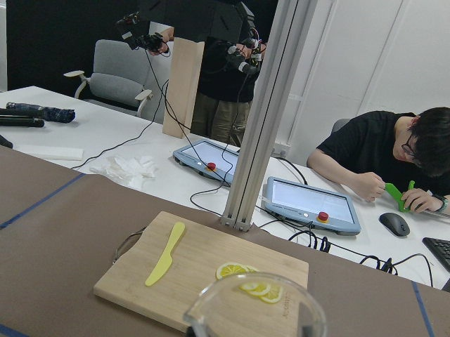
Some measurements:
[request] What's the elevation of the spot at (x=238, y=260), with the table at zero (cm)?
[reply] 1.9 cm
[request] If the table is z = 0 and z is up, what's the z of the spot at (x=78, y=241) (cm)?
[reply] 0.0 cm
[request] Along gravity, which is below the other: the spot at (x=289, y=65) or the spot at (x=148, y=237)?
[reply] the spot at (x=148, y=237)
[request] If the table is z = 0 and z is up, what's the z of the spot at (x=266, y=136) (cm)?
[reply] 23.7 cm
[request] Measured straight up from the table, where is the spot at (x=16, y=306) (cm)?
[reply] 0.0 cm
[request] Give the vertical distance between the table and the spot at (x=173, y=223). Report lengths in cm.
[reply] 2.0 cm
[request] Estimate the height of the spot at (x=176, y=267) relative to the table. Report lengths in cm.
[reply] 1.8 cm
